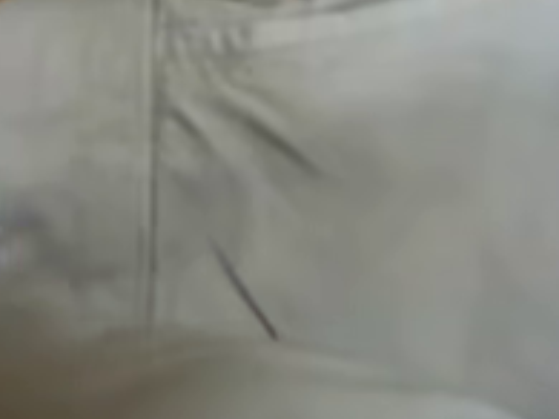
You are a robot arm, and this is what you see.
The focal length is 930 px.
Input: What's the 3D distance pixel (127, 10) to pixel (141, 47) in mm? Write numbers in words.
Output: eleven millimetres
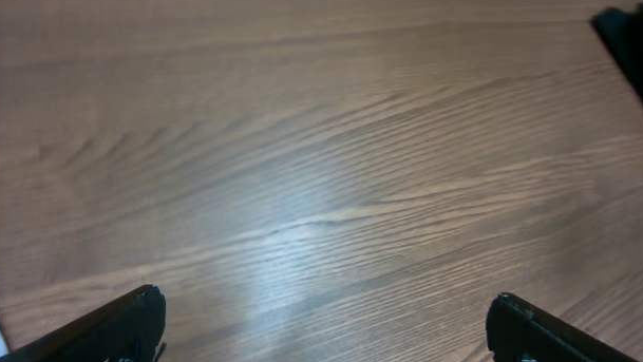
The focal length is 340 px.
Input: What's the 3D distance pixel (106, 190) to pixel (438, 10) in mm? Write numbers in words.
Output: four hundred seventy-one millimetres
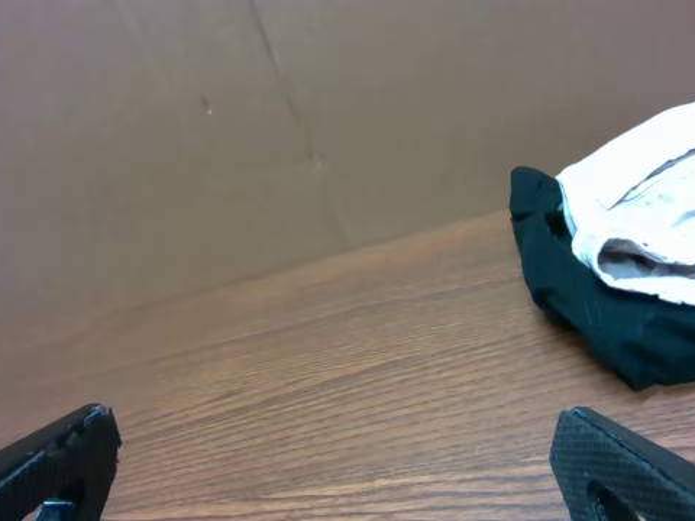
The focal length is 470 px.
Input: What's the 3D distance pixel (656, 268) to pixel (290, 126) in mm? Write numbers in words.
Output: four hundred thirteen millimetres
